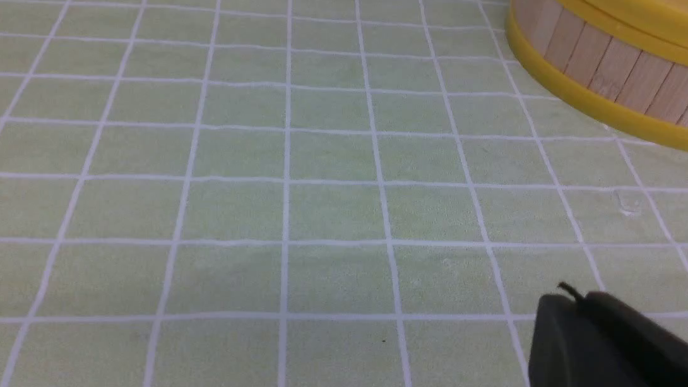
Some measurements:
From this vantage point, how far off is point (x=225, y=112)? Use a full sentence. From the lens, point (x=225, y=112) is about 30.7 centimetres away.
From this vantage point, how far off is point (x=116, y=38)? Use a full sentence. From the lens, point (x=116, y=38) is about 34.3 centimetres away.
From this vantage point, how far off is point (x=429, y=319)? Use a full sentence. From the lens, point (x=429, y=319) is about 23.0 centimetres away.
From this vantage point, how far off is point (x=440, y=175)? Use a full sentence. From the lens, point (x=440, y=175) is about 29.1 centimetres away.
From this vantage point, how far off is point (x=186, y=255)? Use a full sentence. From the lens, point (x=186, y=255) is about 24.0 centimetres away.
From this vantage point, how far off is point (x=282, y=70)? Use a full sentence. From the lens, point (x=282, y=70) is about 34.0 centimetres away.
